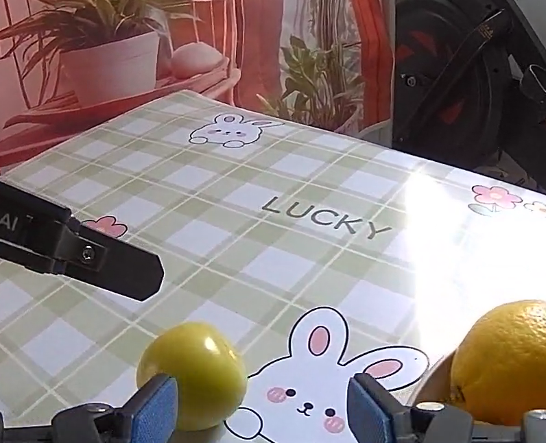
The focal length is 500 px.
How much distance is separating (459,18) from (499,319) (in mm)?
1036

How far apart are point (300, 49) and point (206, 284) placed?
73.0 cm

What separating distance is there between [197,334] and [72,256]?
7.0 centimetres

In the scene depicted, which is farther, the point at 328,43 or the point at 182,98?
the point at 328,43

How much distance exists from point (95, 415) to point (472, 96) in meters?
1.16

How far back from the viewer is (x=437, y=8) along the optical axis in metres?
1.08

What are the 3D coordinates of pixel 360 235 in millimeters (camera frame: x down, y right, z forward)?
(9, 58, 337)

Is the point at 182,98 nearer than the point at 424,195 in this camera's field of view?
No

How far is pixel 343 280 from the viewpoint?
299 mm

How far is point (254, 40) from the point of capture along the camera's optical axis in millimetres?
800

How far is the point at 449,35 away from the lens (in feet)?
3.55

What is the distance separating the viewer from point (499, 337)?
180 millimetres

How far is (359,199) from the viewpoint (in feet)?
1.24

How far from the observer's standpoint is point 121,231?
0.35m

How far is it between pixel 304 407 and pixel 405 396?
4.8 cm

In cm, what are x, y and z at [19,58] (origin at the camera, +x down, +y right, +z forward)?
(-21.6, -32.4, 58.1)

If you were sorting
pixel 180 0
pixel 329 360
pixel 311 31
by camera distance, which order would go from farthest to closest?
pixel 311 31 > pixel 180 0 > pixel 329 360

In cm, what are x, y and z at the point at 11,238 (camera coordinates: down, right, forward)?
(0.4, -6.8, 12.1)

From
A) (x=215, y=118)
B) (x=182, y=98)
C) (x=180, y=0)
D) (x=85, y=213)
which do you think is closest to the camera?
(x=85, y=213)

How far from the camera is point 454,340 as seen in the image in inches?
9.92

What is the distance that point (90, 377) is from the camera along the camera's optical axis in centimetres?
24.3

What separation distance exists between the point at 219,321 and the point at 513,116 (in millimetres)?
982

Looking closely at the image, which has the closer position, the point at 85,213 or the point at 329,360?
the point at 329,360
